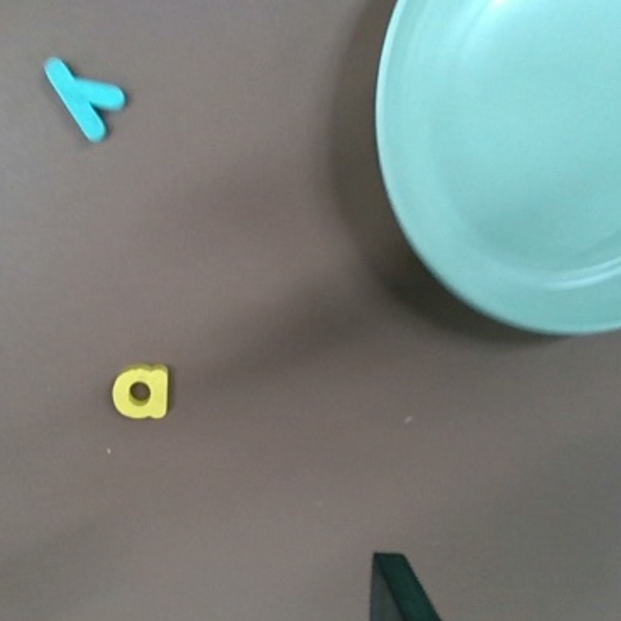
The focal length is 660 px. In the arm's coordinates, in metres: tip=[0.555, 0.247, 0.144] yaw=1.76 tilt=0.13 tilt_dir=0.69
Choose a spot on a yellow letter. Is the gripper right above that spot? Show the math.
Yellow letter: at (142, 391)
Going straight down, the gripper lands at: (181, 383)
Error right in the image ~ -0.018 m
Error up in the image ~ -0.003 m
Image right, in the arm's axes = (cos(yaw), sin(yaw)) = (cos(1.76), sin(1.76)) = (-0.188, 0.982)
Image up, in the arm's axes = (-sin(yaw), cos(yaw)) = (-0.982, -0.188)
Move = error right * image right + error up * image up = -0.018 * (-0.188, 0.982) + (-0.003) * (-0.982, -0.188) = (0.006, -0.017) m
Goal = tip + move = (0.555, 0.247) + (0.006, -0.017) = (0.561, 0.230) m
Length of the move = sqrt(0.006**2 + (-0.017)**2) = 0.018 m
Lined up (within 0.02 m)? 0.018 < 0.02, so yes
